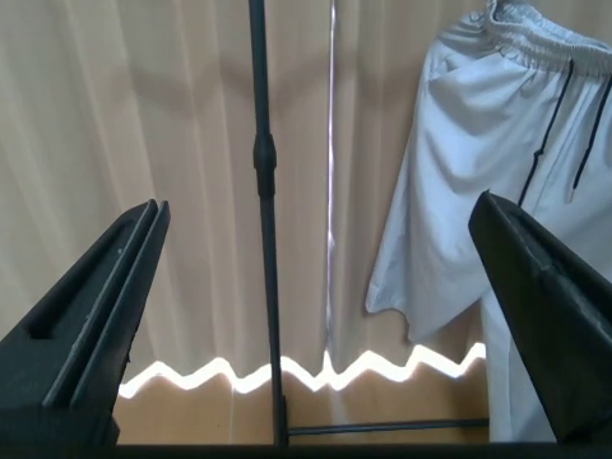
Distance from camera to point (26, 262): does it exceed 200cm? (Y/N)
=> N
What is the distance between the camera and point (38, 281)? A rough figure will do.
=> about 103cm
From where the camera is, is point (100, 79) the more distant one compared to point (237, 279)? (Y/N)
=> N
Depth estimate for point (204, 237), please. A rough figure will do.
=> about 101cm
